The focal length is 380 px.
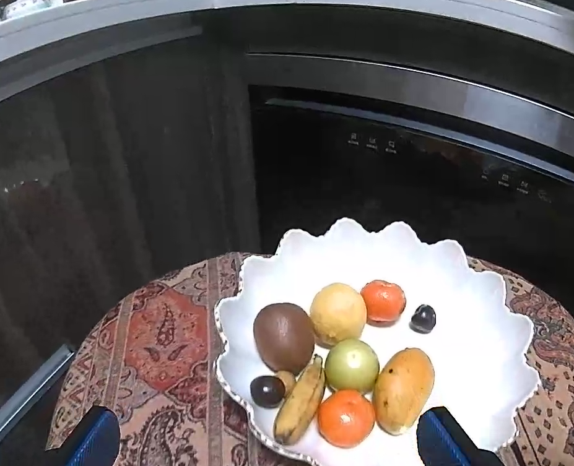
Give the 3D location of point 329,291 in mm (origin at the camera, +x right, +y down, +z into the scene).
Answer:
(39, 53, 345)

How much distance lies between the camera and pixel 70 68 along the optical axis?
13.40 inches

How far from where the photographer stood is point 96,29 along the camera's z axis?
335mm

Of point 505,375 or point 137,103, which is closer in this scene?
point 505,375

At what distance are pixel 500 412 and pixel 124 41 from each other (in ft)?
1.790

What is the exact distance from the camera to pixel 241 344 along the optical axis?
0.317 meters

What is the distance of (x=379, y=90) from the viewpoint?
47.4 cm

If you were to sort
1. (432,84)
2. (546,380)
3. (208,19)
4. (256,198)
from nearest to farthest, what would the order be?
(546,380) → (432,84) → (208,19) → (256,198)

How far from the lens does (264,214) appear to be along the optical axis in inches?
27.46

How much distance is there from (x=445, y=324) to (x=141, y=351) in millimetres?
318

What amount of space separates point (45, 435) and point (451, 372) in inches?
20.40

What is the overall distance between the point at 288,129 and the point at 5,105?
0.399 m

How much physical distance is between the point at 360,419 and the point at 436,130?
37.5cm

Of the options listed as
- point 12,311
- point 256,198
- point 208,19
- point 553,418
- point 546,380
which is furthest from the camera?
point 256,198

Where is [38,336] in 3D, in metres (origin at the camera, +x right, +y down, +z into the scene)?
(-0.306, 0.114, 0.382)

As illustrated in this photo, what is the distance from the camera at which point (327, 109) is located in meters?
0.529

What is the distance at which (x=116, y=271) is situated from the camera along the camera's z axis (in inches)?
19.17

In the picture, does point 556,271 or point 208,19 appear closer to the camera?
point 556,271

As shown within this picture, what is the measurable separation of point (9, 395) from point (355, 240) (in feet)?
1.516

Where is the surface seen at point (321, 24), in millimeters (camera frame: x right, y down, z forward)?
(48, -286, 461)

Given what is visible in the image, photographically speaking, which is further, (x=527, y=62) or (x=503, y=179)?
(x=503, y=179)

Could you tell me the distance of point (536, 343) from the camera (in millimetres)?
353

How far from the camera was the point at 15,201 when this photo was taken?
0.326 m
